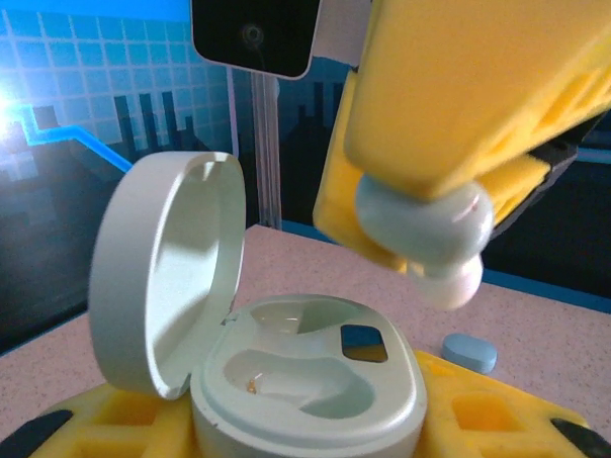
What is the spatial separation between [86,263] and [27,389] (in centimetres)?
20.3

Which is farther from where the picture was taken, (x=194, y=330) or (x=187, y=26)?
(x=187, y=26)

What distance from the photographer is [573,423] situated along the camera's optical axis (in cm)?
5.9

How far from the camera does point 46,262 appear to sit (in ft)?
1.794

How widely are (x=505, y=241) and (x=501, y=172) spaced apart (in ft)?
2.132

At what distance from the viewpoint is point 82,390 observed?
1.438ft

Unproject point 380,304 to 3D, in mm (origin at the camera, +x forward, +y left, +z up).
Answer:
(585, -112, -113)

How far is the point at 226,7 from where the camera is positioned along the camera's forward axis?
0.417 ft

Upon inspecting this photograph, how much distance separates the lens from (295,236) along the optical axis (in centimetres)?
82.0

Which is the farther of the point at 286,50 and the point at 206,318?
the point at 286,50

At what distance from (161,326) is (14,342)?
0.610 meters

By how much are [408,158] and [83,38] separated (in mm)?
623

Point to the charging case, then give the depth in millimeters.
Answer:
(309, 387), 64 millimeters

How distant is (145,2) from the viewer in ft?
1.934

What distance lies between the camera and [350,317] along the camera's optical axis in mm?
91

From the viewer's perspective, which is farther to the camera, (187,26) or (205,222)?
(187,26)

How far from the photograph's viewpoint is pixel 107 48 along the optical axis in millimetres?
557

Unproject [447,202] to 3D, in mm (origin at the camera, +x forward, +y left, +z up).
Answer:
(54, -20, 4)
